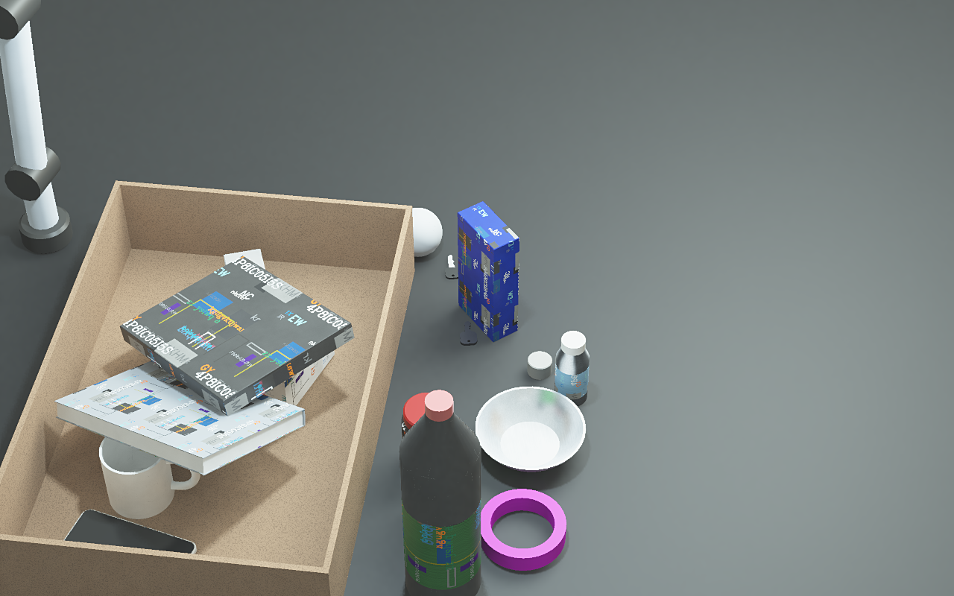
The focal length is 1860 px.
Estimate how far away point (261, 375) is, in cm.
220.1
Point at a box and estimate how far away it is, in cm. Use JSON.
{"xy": [488, 271], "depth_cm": 235.1}
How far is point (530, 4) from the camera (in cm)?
295.7
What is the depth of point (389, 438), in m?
2.313
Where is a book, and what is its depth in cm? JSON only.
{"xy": [176, 419], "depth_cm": 217.8}
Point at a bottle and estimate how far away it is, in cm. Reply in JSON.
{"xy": [441, 502], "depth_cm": 199.0}
